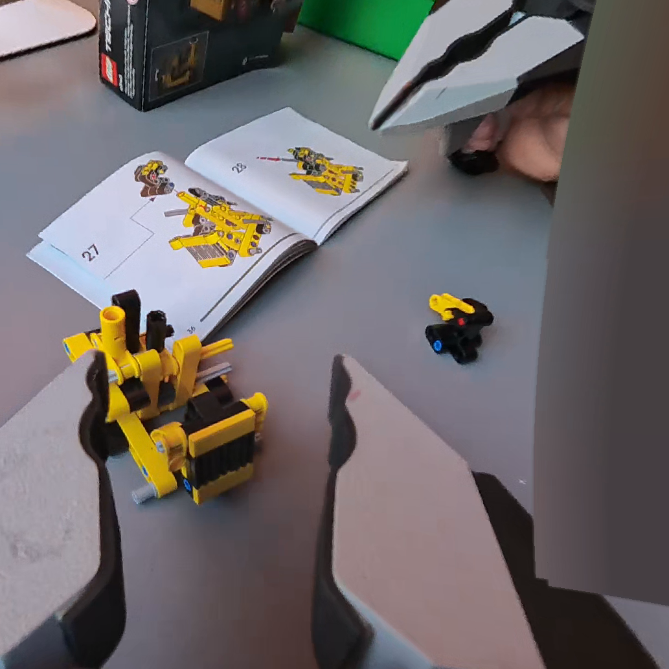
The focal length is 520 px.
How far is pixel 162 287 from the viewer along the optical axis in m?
0.236

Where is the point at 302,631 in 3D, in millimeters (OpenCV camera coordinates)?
(-12, 100, 165)

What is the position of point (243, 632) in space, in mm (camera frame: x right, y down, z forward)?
(-31, 98, 157)

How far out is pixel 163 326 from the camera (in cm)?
17.4

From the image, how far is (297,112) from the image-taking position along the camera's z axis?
0.411 m

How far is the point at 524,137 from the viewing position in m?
0.368

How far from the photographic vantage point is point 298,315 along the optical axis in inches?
10.51

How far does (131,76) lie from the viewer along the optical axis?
339 mm

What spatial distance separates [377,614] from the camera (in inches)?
2.61

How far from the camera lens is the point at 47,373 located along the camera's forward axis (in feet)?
0.648

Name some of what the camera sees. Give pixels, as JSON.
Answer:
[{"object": "knobbly yellow-black model", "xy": [171, 414]}]
